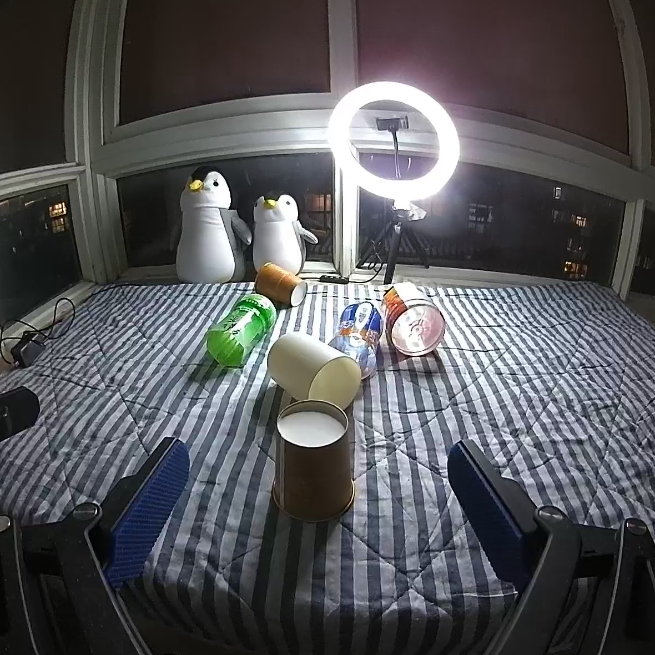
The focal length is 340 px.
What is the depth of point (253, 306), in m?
0.510
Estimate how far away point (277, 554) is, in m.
0.232
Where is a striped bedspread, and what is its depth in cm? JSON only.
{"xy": [585, 405], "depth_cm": 35.2}
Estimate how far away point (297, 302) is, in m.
0.657
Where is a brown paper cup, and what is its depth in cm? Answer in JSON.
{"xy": [313, 488], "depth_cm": 24.1}
